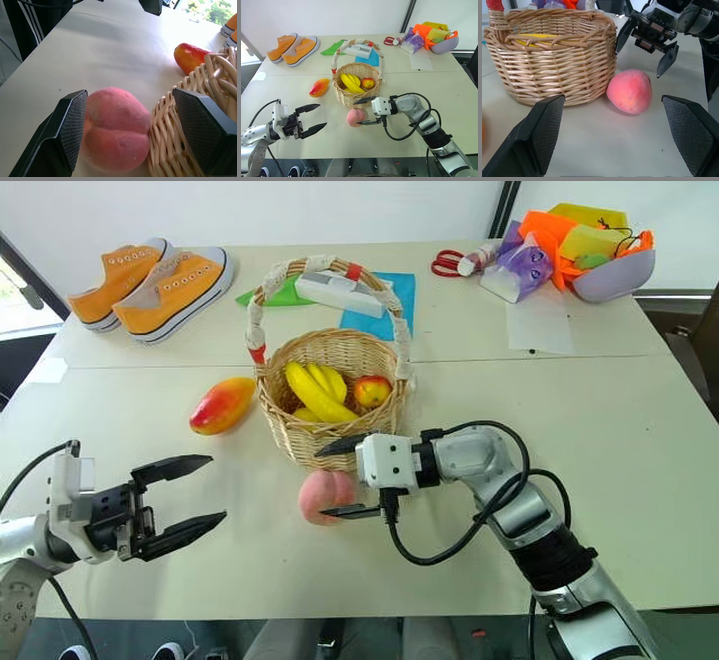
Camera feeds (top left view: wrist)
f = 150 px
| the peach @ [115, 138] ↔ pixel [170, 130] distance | 4.2 cm |
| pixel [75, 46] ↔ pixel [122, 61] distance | 8.6 cm |
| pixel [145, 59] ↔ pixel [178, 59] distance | 5.9 cm |
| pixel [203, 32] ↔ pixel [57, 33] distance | 49.5 cm |
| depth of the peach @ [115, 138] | 10.6 cm |
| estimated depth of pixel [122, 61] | 25.8 cm |
